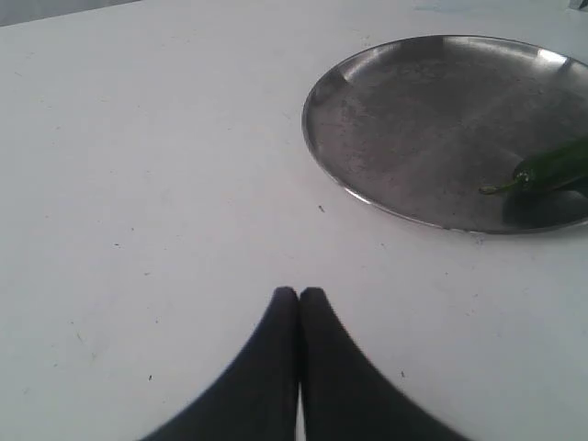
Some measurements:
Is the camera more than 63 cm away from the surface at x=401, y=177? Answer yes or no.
No
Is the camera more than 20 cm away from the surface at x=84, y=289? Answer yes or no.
Yes
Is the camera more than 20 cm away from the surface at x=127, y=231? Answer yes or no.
Yes
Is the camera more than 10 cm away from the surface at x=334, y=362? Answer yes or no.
No
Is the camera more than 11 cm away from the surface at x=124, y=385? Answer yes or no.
Yes
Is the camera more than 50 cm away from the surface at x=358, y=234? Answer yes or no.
No
